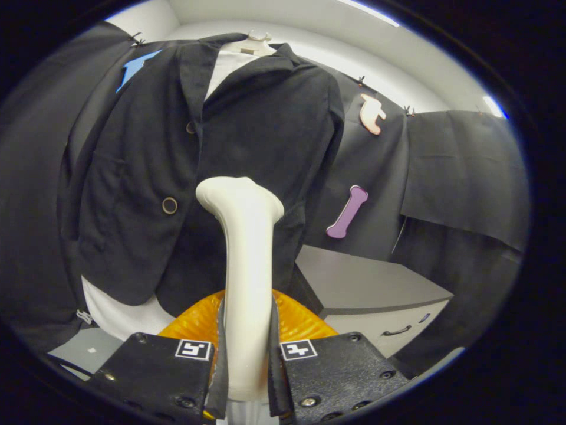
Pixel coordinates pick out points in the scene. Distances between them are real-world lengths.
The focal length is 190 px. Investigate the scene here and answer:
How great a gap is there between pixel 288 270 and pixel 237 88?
0.317 m

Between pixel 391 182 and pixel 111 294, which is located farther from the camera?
pixel 391 182

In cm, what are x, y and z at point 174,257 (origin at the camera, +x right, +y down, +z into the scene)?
(-14.1, 6.7, 21.9)

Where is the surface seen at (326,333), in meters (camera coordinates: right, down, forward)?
(0.026, 0.070, 0.080)

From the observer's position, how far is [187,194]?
221 millimetres

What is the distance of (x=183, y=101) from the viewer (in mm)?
214

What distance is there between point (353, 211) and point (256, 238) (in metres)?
0.811

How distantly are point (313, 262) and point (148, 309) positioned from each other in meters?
0.335

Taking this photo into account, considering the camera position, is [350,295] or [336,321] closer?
[336,321]

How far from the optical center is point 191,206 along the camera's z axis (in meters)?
0.223

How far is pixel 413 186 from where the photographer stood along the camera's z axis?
35.63 inches

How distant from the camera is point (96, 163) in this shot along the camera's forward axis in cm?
18.0

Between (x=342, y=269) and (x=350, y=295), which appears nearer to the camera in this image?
(x=350, y=295)

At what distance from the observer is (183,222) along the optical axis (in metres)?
0.220

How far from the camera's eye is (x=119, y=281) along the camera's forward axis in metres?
0.198

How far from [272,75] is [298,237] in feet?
0.969

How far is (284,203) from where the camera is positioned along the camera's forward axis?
264 millimetres
